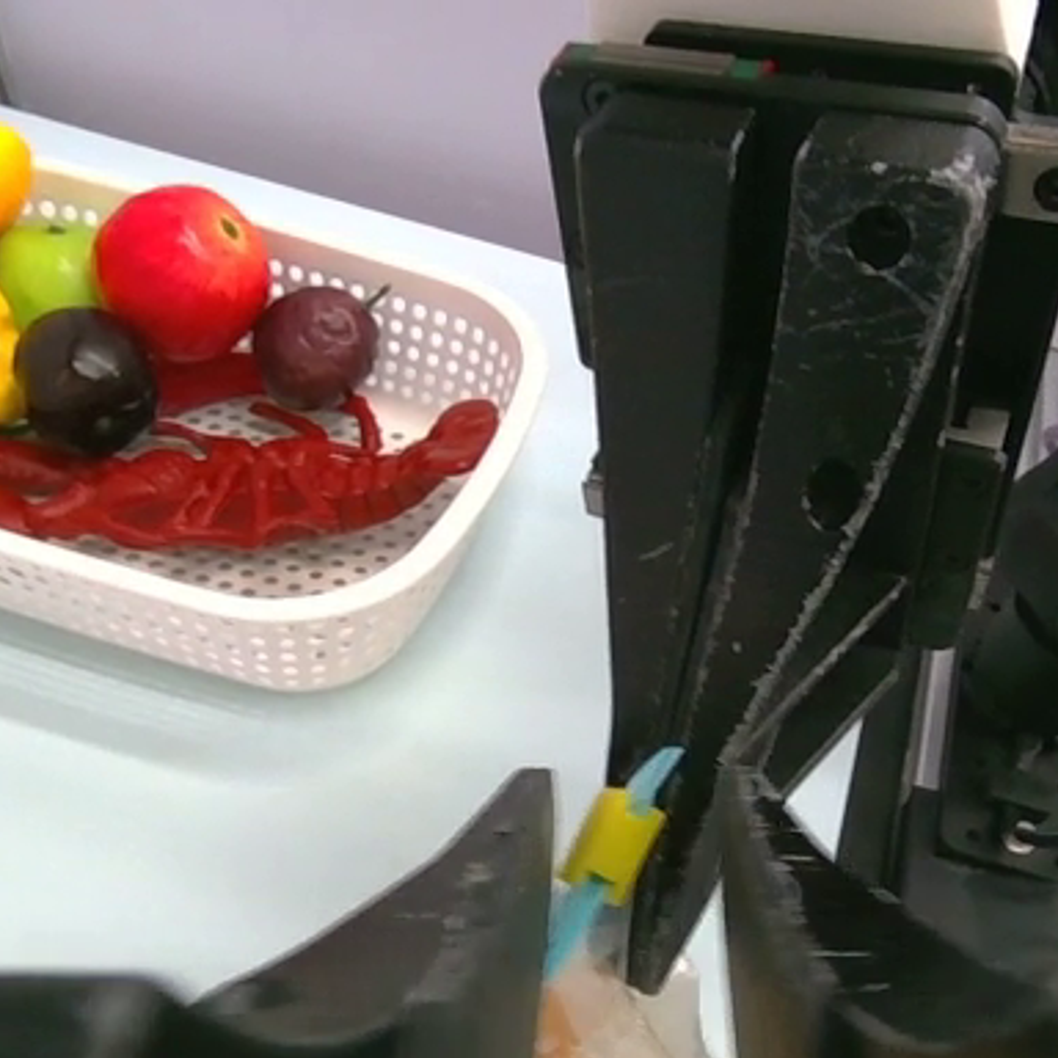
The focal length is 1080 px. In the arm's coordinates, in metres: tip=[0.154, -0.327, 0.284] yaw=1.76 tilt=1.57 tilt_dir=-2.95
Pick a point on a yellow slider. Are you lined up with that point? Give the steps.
Yellow slider: pixel (613, 836)
Going straight down, the gripper lands at: (630, 805)
Error right in the image ~ -0.002 m
Error up in the image ~ -0.004 m
Image right, in the arm's axes = (cos(yaw), sin(yaw)) = (cos(1.76), sin(1.76)) = (-0.188, 0.982)
Image up, in the arm's axes = (-sin(yaw), cos(yaw)) = (-0.982, -0.188)
Move = error right * image right + error up * image up = -0.002 * (-0.188, 0.982) + (-0.004) * (-0.982, -0.188) = (0.004, -0.001) m
Target = tip + move = (0.154, -0.327) + (0.004, -0.001) = (0.158, -0.328) m
Length of the move = sqrt(0.004**2 + (-0.001)**2) = 0.004 m
Lined up (within 0.02 m)? 0.004 < 0.02, so yes
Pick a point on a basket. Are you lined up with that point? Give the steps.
Basket: pixel (307, 621)
Going straight down, the gripper lands at: (630, 805)
Error right in the image ~ -0.102 m
Error up in the image ~ 0.190 m
Image right, in the arm's axes = (cos(yaw), sin(yaw)) = (cos(1.76), sin(1.76)) = (-0.188, 0.982)
Image up, in the arm's axes = (-sin(yaw), cos(yaw)) = (-0.982, -0.188)
Move = error right * image right + error up * image up = -0.102 * (-0.188, 0.982) + 0.190 * (-0.982, -0.188) = (-0.167, -0.136) m
Target = tip + move = (0.154, -0.327) + (-0.167, -0.136) = (-0.013, -0.463) m
Length of the move = sqrt((-0.167)**2 + (-0.136)**2) = 0.215 m
Lined up (within 0.02 m)? 0.215 >= 0.02, so no
